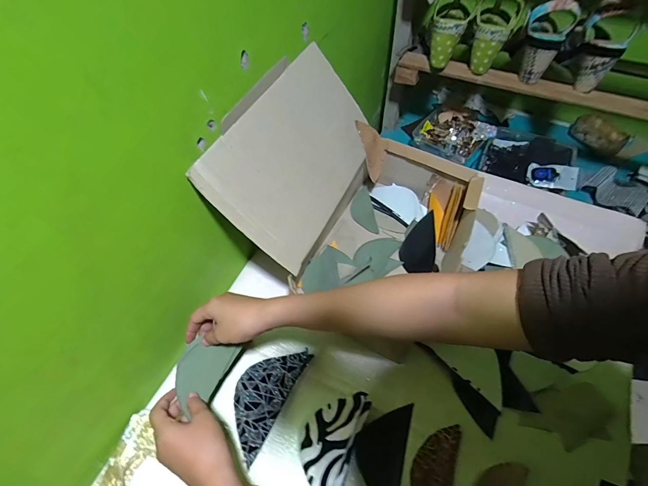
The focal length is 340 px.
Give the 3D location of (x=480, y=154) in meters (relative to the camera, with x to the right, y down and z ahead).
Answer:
(0.373, -0.211, 0.810)

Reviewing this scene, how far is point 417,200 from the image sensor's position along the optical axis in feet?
2.110

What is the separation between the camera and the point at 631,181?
2.623 ft

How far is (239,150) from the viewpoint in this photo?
0.433 m

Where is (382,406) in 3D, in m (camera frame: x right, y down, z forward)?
(0.082, 0.231, 0.478)

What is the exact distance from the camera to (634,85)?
702 millimetres

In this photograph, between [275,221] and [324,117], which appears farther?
[324,117]

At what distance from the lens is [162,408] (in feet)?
1.264

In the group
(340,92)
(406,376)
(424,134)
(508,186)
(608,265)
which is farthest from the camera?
(424,134)

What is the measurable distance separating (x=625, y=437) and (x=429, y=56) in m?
0.730

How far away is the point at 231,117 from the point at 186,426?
353 millimetres

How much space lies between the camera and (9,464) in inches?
13.01

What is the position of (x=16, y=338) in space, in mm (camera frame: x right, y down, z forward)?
(-260, 81, 285)

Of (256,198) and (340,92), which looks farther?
(340,92)

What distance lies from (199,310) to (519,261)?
47.0cm

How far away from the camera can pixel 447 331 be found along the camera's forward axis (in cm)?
32.4

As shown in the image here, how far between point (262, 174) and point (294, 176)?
58 mm

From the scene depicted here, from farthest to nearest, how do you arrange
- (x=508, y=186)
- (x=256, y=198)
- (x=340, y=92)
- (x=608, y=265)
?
1. (x=508, y=186)
2. (x=340, y=92)
3. (x=256, y=198)
4. (x=608, y=265)

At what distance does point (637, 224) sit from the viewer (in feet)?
2.005

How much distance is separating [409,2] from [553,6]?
25.7cm

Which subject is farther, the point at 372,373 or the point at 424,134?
the point at 424,134

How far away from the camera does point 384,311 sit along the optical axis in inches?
13.62

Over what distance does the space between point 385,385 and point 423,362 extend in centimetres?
6.5
